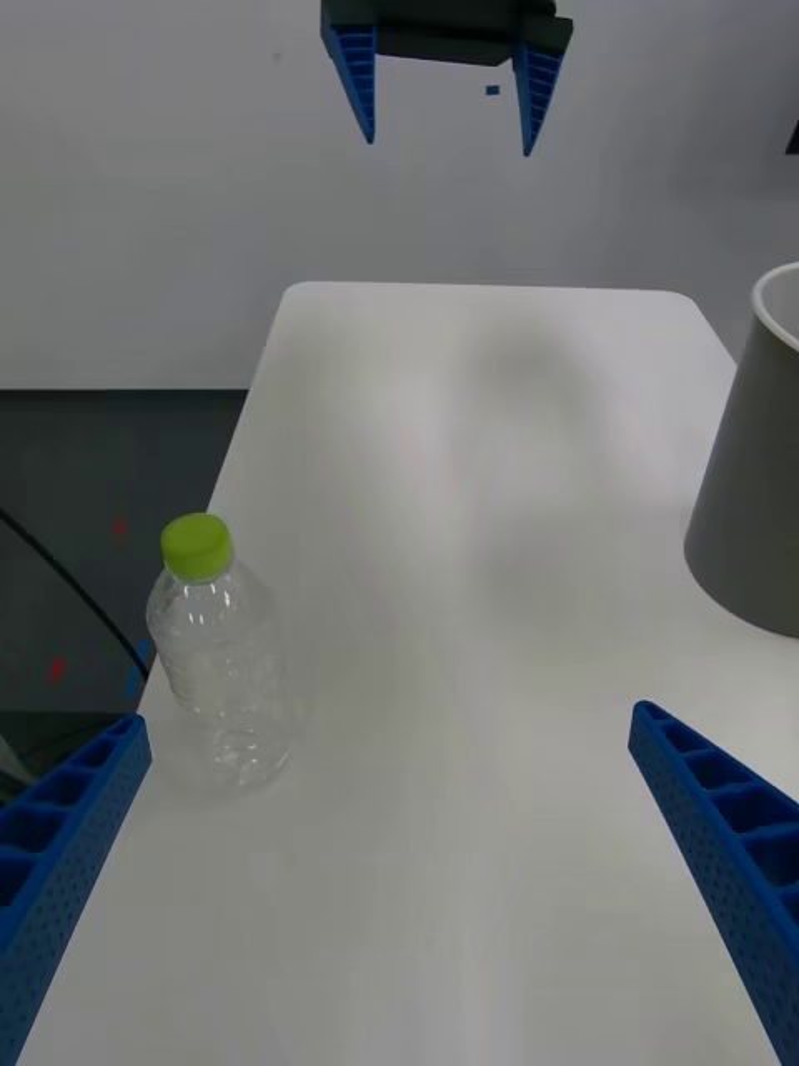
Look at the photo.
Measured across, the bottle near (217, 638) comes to 5.9 cm.
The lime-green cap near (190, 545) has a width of 3.1 cm.
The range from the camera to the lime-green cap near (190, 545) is 29.4 cm.
